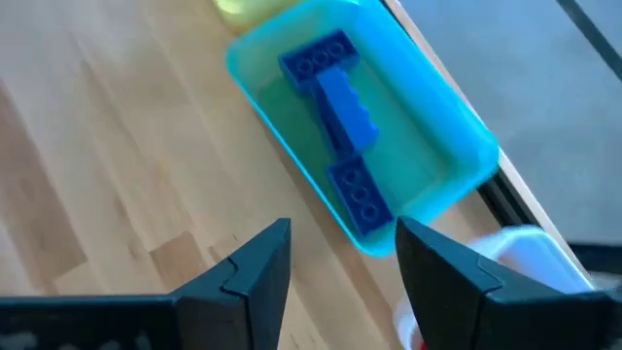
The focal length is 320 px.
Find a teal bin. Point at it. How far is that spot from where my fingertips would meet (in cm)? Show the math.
Where the fingertips would meet: pixel (347, 229), depth ~ 10.9 cm
Teal bin: pixel (442, 146), depth ~ 28.2 cm
Forward = object depth - fingertip depth = 28.2 - 10.9 = 17.3 cm
Right of the fingertips ~ 10.2 cm
Down from the fingertips ~ -4.5 cm
Straight-line distance = sqrt(forward**2 + right**2 + down**2) = sqrt(17.3**2 + 10.2**2 + (-4.5)**2) = 20.6 cm
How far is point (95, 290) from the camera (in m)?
0.255
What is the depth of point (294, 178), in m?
0.285
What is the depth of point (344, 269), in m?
0.272
